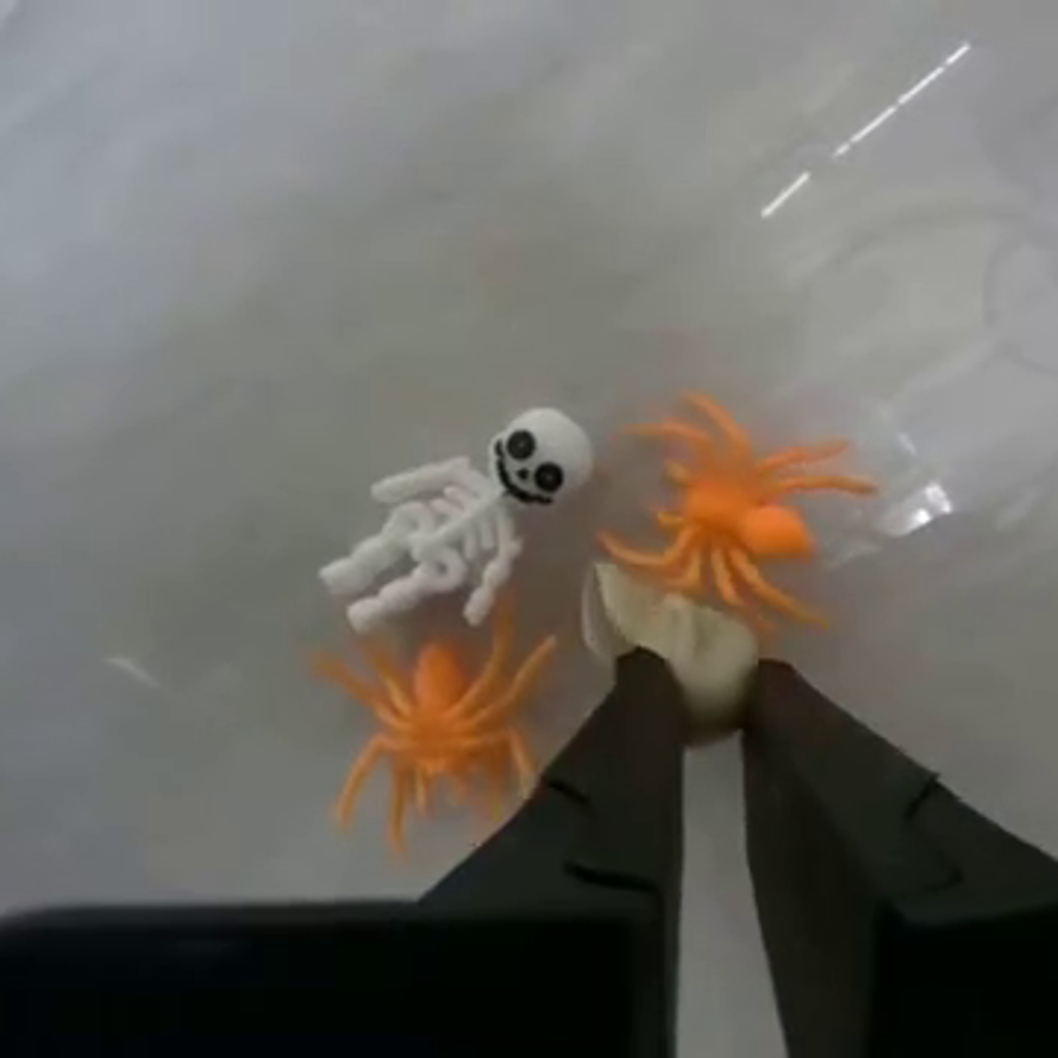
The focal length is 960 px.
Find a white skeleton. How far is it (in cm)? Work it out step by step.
Pixel: (448, 527)
Edge pixels: (373, 627), (534, 410)
Size in pixels = √((534 - 373)² + (627 - 410)²) = 270 px
True size ≈ 3.1 cm
Distance from the camera = focal length × true size / size in pixels = 960 × 3.1 / 270 = 11.0 cm
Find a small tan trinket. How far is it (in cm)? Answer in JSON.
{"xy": [671, 624], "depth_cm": 10.8}
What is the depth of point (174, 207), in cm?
12.0
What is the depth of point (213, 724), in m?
0.124
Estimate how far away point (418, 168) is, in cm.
11.8
